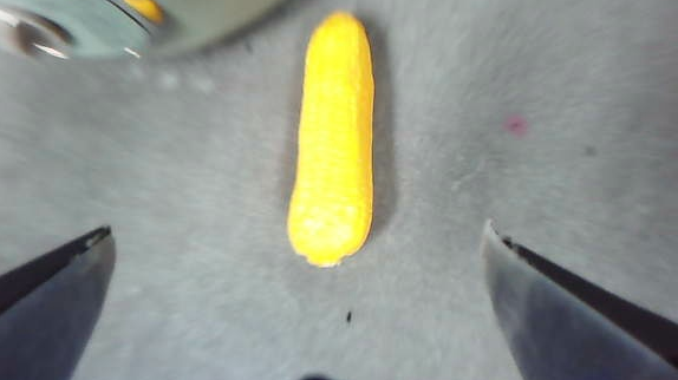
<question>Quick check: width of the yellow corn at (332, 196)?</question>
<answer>0.037 metres</answer>
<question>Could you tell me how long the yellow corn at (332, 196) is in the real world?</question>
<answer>0.135 metres</answer>
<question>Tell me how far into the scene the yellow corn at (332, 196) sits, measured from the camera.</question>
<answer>0.257 metres</answer>
